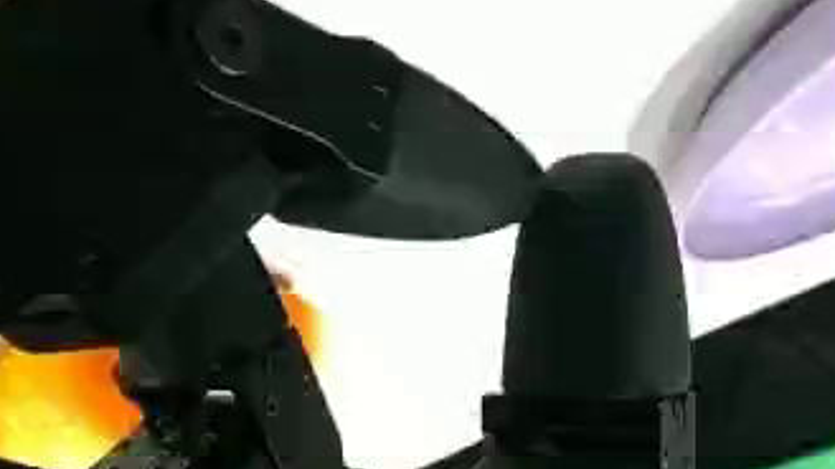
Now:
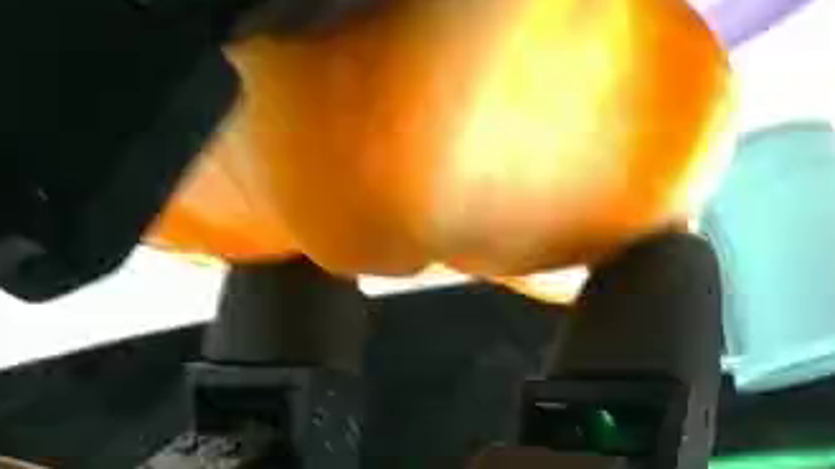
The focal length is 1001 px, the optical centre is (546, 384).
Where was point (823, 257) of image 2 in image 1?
out of view
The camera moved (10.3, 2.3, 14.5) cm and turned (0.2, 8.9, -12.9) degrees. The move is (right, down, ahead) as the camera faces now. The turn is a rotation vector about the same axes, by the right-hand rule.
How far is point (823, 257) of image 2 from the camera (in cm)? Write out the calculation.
Match in image 1: out of view, so can't triangulate
Estimated depth ≈ 38.8 cm
